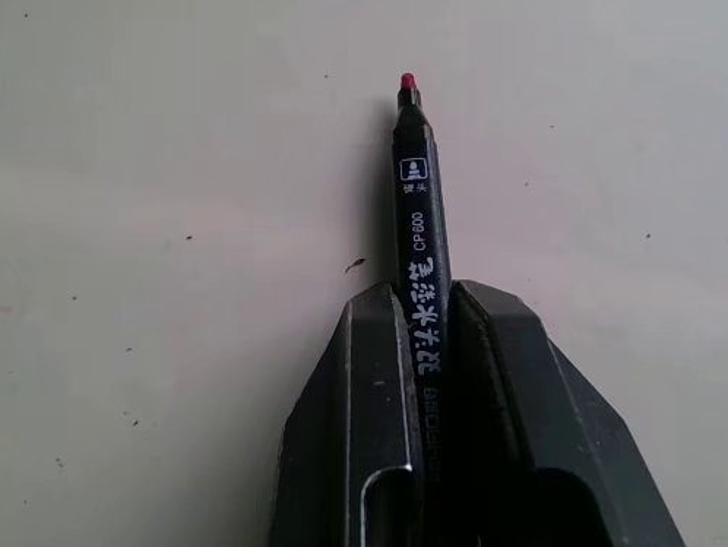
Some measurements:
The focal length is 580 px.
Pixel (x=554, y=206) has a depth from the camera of 11.7 centimeters.
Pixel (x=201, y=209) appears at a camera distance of 11.0 centimeters.
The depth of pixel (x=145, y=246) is 10.5 centimeters.
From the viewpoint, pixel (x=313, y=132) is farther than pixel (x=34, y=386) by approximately 2.9 centimeters.
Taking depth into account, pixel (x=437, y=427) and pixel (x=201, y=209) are 6.1 centimeters apart.
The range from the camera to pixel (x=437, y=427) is 8.0 centimeters.
